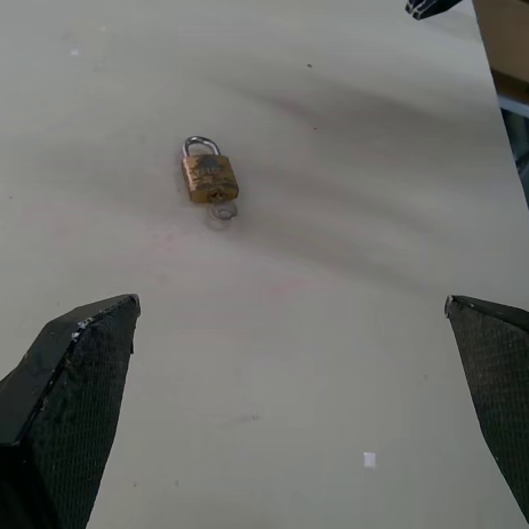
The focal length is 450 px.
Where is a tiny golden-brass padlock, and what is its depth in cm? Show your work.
Location: (209, 176)
Opposite edges: (184, 176), (230, 163)
Size in pixels = √((230 − 184)² + (176 − 163)²) = 48 px
Real size ≈ 2.3 cm
Distance from the camera = focal length × real size ÷ size in pixels = 450 × 2.3 ÷ 48 = 21.6 cm
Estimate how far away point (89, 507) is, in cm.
7.3
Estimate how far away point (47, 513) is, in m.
0.061
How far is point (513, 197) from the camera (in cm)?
25.6
